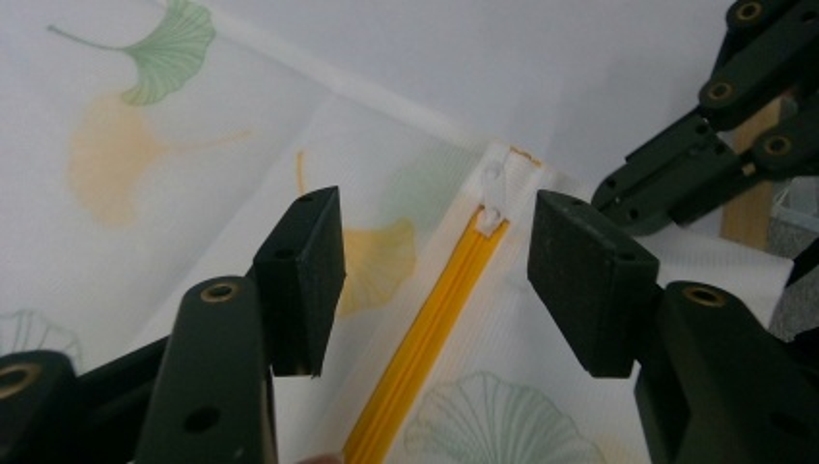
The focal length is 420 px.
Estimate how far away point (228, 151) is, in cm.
14.4
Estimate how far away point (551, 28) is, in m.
0.19
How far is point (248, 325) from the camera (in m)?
0.07
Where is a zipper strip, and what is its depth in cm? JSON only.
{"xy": [402, 381], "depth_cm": 11.7}
